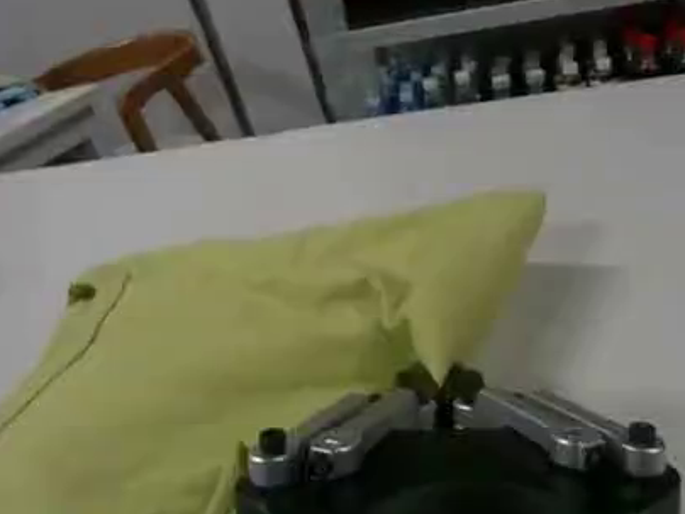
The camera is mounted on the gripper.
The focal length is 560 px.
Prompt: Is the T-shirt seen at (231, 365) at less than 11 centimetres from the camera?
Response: No.

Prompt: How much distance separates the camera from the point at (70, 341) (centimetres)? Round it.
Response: 34 centimetres.

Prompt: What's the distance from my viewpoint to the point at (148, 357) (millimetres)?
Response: 298 millimetres.

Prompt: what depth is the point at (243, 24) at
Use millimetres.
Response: 1901 millimetres.

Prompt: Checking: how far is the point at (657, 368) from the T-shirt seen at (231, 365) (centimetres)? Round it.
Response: 19 centimetres.

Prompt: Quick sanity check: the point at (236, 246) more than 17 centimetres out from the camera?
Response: Yes.

